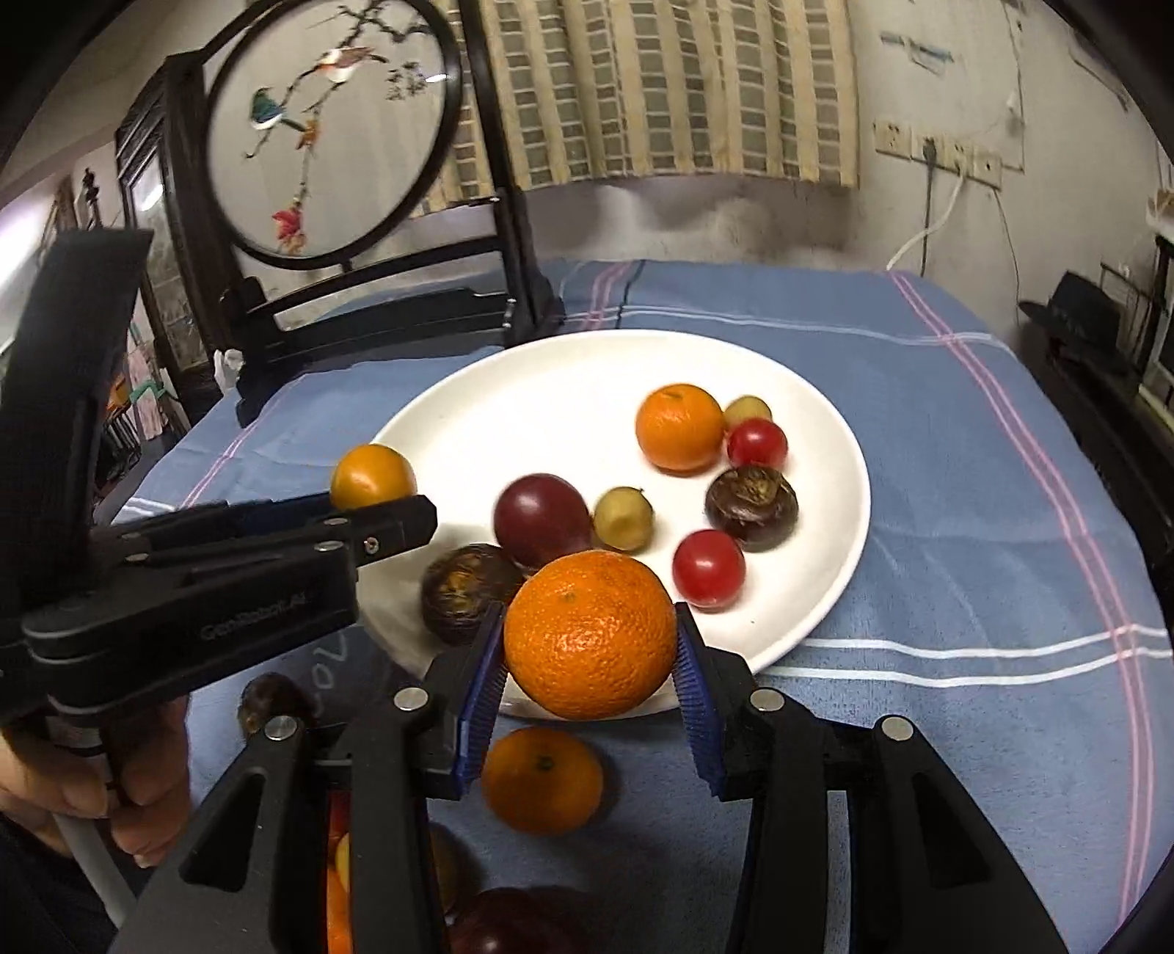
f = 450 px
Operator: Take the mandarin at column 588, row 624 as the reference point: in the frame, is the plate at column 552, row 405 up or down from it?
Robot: up
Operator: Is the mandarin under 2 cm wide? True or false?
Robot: False.
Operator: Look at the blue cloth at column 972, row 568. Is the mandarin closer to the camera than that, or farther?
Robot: closer
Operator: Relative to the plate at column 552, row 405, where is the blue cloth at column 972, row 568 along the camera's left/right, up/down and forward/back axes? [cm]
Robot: right by 20.6, down by 9.3, back by 12.8
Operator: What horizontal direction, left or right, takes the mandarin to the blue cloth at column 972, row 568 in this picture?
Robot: right
